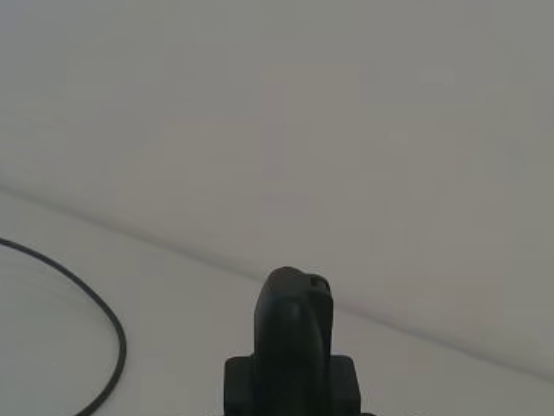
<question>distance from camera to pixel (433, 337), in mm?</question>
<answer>507 mm</answer>
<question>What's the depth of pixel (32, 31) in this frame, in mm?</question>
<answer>565 mm</answer>
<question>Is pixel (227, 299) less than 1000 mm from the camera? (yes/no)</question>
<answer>yes</answer>
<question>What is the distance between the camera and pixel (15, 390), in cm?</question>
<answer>37.2 cm</answer>
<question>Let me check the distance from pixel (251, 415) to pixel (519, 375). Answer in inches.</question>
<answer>15.4 in</answer>
